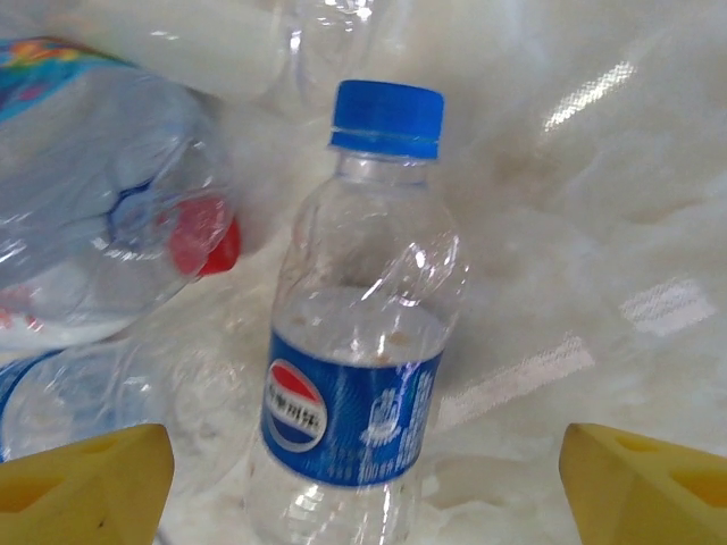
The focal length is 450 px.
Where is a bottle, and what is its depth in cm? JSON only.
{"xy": [375, 271], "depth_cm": 11.6}
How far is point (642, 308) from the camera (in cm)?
15.0
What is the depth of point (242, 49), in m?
0.160
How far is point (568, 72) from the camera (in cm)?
13.7
